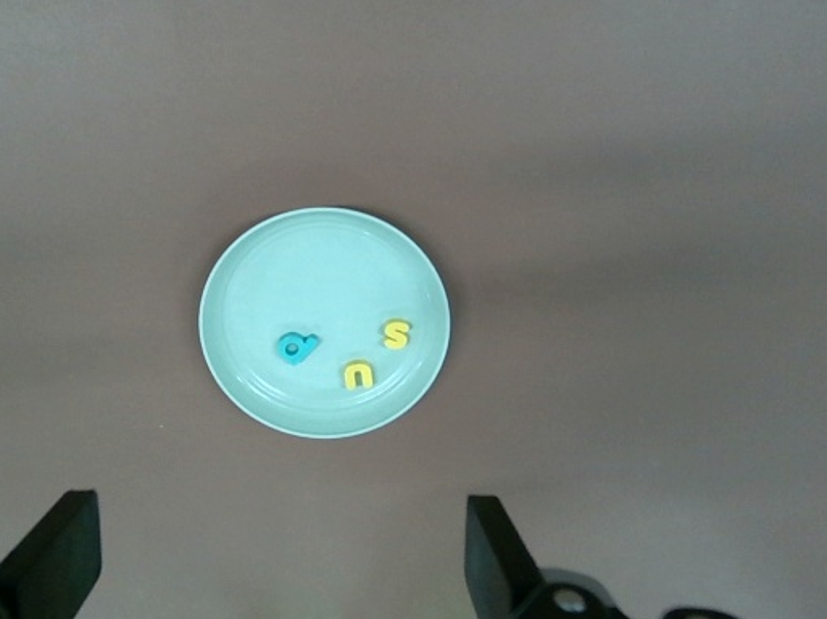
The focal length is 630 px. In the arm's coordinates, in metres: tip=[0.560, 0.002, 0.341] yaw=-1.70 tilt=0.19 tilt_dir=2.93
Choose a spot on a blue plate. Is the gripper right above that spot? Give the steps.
Blue plate: pixel (323, 303)
Where the gripper would land: (317, 227)
Error right in the picture ≈ 0.003 m
Error up in the picture ≈ -0.065 m
Picture right, in the arm's axes = (cos(yaw), sin(yaw)) = (cos(-1.70), sin(-1.70)) = (-0.129, -0.992)
Picture up, in the arm's axes = (-sin(yaw), cos(yaw)) = (0.992, -0.129)
Move = error right · picture right + error up · picture up = 0.003 · (-0.129, -0.992) + (-0.065) · (0.992, -0.129) = (-0.065, 0.005) m
New position = tip + move = (0.560, 0.002) + (-0.065, 0.005) = (0.495, 0.007) m
Distance to move = √((-0.065)² + 0.005²) = 0.065 m
Lined up (within 0.02 m)? 0.065 ≥ 0.02, so no
